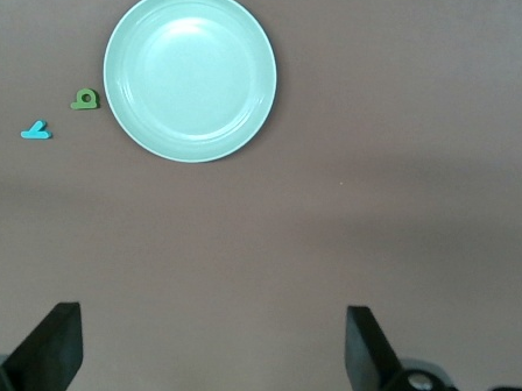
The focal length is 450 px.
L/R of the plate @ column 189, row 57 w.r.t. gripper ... left
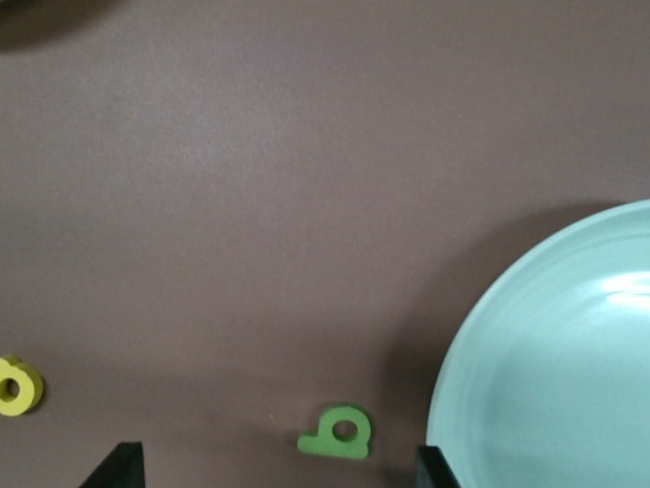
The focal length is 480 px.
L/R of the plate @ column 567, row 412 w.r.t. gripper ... right
